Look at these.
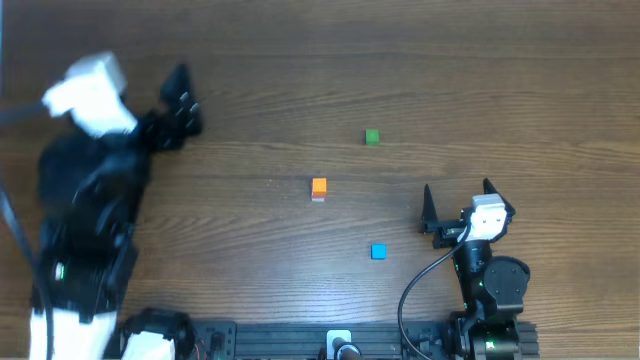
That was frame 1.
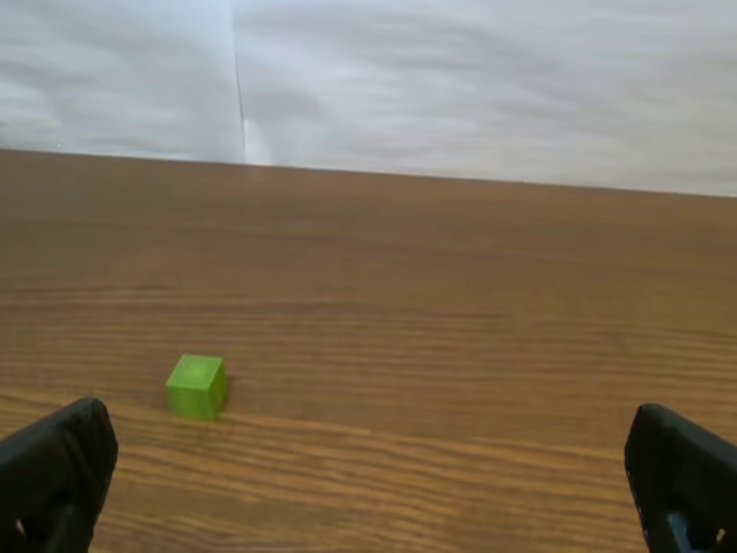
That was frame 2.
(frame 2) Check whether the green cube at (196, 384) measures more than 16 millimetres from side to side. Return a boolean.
True
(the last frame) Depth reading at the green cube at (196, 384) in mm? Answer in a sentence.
The z-distance from the camera to the green cube at (196, 384) is 308 millimetres.
